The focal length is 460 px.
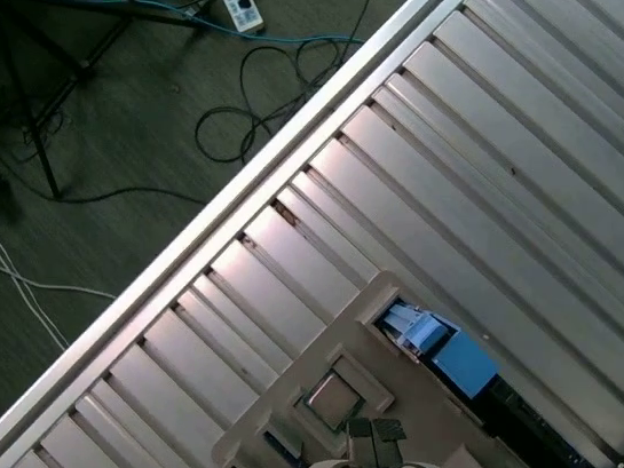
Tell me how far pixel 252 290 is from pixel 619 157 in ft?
1.10

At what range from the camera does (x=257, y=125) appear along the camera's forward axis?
3.856 ft

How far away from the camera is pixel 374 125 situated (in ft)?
1.26

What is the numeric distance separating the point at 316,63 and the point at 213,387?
3.286ft

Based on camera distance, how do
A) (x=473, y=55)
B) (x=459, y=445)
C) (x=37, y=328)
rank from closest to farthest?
(x=459, y=445) → (x=473, y=55) → (x=37, y=328)

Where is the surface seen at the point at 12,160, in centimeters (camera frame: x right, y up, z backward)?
(-77.6, 19.0, -118.0)

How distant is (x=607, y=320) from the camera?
0.38 m

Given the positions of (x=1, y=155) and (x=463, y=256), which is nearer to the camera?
(x=463, y=256)

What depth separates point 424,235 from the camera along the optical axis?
1.245 ft

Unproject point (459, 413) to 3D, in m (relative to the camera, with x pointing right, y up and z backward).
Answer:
(0.120, -0.146, -0.363)

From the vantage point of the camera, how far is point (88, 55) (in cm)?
118.5

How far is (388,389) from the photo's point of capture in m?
0.36

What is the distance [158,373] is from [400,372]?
19.6 cm

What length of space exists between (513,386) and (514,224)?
13.5 cm

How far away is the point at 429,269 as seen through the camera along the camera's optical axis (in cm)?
37.8

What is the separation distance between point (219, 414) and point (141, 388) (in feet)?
0.22

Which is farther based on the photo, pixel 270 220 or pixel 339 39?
pixel 339 39

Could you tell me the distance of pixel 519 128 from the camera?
0.39 meters

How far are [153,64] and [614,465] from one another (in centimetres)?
123.4

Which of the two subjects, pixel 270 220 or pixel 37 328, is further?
pixel 37 328

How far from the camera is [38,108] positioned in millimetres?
1178

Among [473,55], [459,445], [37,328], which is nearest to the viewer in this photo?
[459,445]

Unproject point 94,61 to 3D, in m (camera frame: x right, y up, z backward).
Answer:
(-0.566, 0.450, -1.185)
